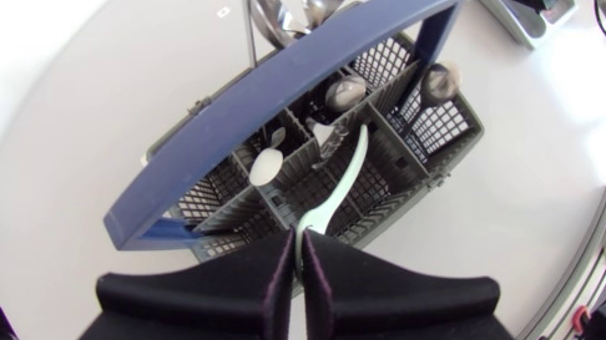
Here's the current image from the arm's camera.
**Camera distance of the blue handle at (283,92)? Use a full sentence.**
The image puts the blue handle at (283,92) at a depth of 9.0 cm.

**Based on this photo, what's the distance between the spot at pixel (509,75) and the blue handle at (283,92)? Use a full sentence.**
From the spot at pixel (509,75) to the blue handle at (283,92) it is 37.9 cm.

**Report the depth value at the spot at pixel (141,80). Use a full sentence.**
The spot at pixel (141,80) is at a depth of 34.7 cm.

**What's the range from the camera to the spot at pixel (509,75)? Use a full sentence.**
The spot at pixel (509,75) lies at roughly 30.2 cm from the camera.

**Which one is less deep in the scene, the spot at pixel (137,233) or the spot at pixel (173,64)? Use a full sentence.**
Of the spot at pixel (137,233) and the spot at pixel (173,64), the lower depth value goes to the spot at pixel (137,233).

